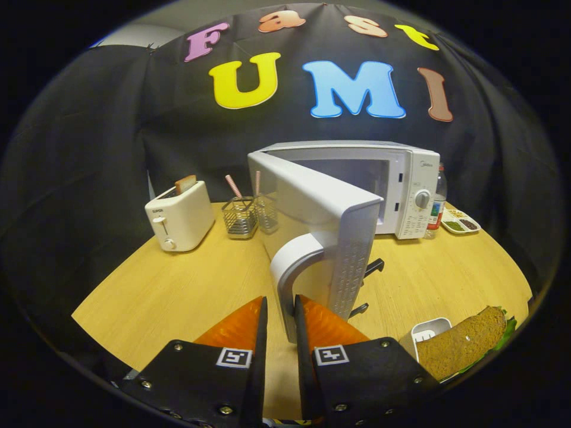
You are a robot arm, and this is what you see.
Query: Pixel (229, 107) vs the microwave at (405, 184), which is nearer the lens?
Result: The microwave at (405, 184).
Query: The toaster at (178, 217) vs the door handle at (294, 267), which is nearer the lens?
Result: The door handle.
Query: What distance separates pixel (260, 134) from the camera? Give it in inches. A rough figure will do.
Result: 27 in.
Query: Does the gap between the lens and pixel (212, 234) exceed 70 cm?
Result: No.
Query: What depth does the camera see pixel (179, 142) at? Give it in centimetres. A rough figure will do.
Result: 75 cm.
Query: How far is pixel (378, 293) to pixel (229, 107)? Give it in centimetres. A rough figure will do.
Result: 85 cm.
